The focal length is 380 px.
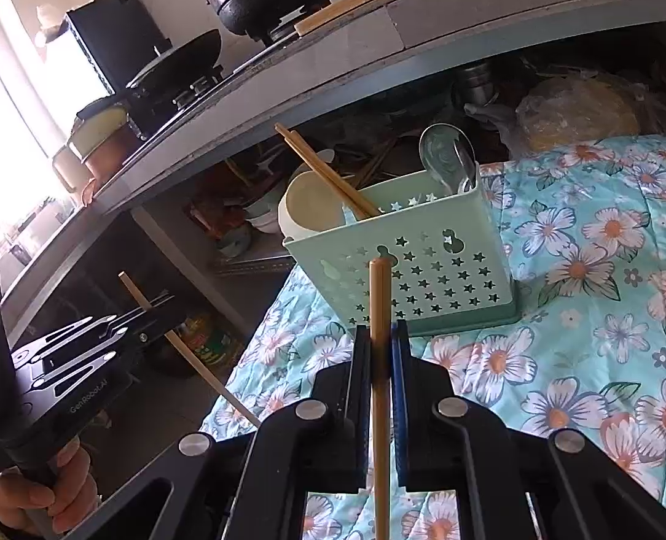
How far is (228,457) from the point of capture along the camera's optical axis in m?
0.068

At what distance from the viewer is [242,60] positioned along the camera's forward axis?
1.105 m

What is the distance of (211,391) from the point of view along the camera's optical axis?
131.6 cm

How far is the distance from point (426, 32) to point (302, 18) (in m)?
0.418

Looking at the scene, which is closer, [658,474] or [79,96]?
[658,474]

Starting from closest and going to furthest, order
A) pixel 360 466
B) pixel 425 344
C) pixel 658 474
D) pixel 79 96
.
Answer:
pixel 360 466, pixel 658 474, pixel 425 344, pixel 79 96

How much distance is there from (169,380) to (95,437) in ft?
1.636

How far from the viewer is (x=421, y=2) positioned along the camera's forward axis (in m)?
0.310

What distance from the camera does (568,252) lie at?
0.318 m

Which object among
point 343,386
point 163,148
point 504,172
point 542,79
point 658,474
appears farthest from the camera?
point 163,148

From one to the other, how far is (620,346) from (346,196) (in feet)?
0.910

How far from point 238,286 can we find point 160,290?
19.97 inches

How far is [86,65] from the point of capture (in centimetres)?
97.6

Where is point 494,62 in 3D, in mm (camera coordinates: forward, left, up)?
(696, -353, 463)

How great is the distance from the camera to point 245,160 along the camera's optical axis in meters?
1.300

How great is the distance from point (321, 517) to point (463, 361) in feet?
0.626

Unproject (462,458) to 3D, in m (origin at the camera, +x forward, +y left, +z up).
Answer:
(0.064, -0.024, -0.037)

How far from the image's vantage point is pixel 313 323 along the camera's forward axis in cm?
46.4

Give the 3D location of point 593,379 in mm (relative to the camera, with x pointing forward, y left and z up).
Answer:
(229, -194, -88)

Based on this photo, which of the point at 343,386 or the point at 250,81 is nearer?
the point at 343,386

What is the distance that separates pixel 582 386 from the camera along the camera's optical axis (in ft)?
0.760

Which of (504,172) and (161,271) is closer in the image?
(504,172)

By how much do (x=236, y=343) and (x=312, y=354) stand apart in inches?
39.23
